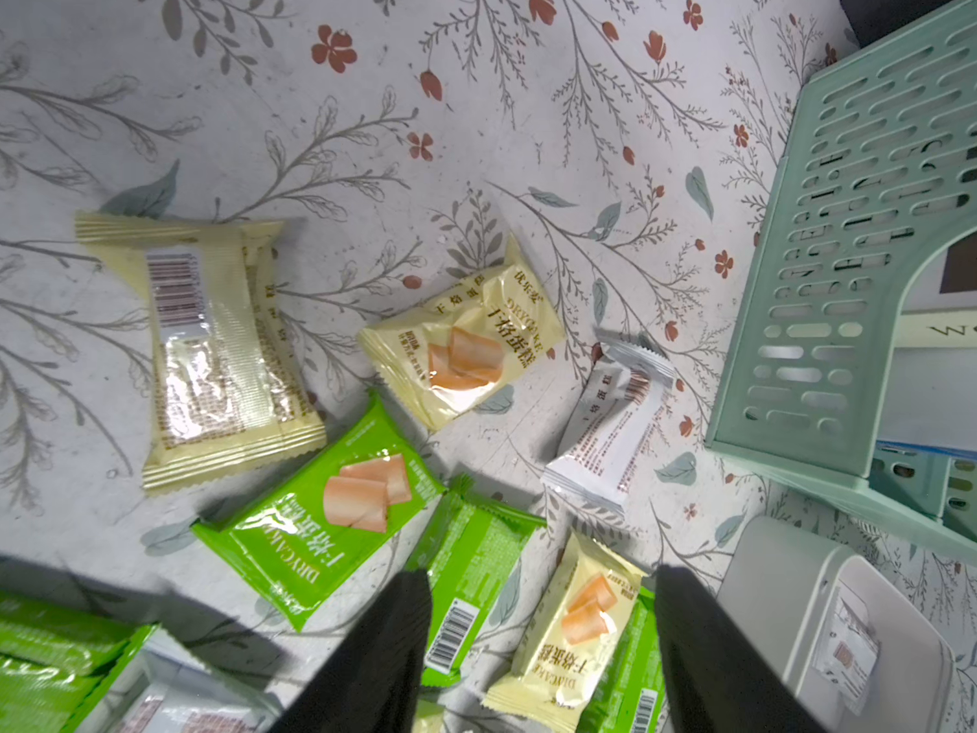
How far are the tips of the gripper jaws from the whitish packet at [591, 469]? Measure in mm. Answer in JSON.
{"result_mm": 123}
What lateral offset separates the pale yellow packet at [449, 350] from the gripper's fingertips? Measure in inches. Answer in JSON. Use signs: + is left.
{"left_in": 1.4}
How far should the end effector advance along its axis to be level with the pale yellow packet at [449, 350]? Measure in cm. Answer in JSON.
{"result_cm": 9.7}
